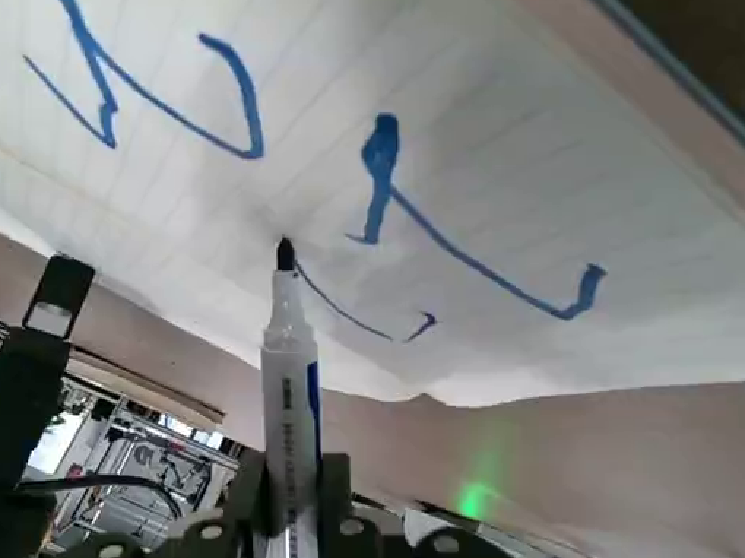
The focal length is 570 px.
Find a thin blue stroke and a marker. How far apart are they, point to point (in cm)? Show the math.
Thin blue stroke: pixel (92, 53), depth ≈ 10.0 cm
Marker: pixel (291, 352), depth ≈ 13.3 cm
Offset in the image plane ≈ 6.6 cm
Depth offset = 13.3 - 10.0 = 3.3 cm
Distance = sqrt(offset in the image plane^2 + depth offset^2) = sqrt(6.6^2 + 3.3^2) = 7.4 cm
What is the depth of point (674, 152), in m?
0.074
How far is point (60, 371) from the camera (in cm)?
24.6
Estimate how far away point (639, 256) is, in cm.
9.6
